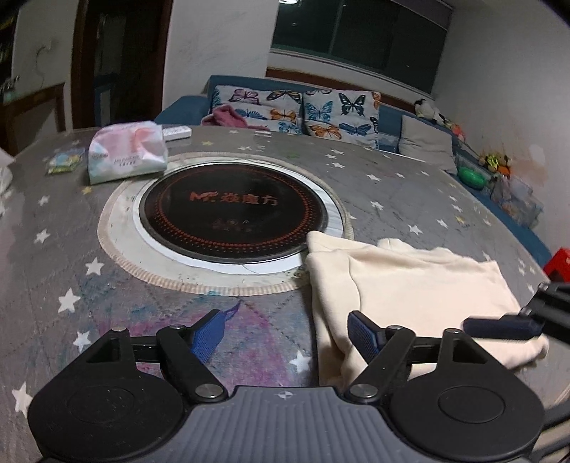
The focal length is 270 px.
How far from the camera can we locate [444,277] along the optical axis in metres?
0.254

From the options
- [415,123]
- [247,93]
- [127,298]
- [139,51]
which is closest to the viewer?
[127,298]

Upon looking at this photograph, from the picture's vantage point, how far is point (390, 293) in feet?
0.701

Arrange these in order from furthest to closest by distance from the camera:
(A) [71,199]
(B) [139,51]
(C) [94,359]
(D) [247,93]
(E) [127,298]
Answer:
(B) [139,51]
(D) [247,93]
(A) [71,199]
(E) [127,298]
(C) [94,359]

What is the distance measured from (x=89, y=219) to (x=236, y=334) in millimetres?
226

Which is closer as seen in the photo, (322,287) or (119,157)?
(322,287)

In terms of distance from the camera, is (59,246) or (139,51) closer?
(59,246)

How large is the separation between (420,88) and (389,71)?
1.544 feet

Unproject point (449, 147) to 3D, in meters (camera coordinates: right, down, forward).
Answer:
(1.508, -0.956, 1.990)

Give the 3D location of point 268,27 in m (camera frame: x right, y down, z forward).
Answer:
(-0.137, -1.637, 1.434)

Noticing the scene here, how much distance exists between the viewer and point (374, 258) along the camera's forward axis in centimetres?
24.1

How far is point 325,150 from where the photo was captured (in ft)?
1.790

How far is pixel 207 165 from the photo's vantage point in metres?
0.394

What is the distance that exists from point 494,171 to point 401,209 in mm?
2174

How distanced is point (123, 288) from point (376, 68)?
313.9 cm

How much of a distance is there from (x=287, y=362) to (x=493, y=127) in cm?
281.3

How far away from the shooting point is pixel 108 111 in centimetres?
233.0

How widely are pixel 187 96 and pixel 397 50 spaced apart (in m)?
2.354

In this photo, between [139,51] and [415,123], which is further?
[139,51]

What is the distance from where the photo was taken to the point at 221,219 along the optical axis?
0.291 m

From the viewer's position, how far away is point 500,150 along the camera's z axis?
171.2 centimetres

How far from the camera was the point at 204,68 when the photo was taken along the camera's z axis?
1.550 metres

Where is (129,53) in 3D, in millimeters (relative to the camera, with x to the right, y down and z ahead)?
(-1973, -2470, 2184)
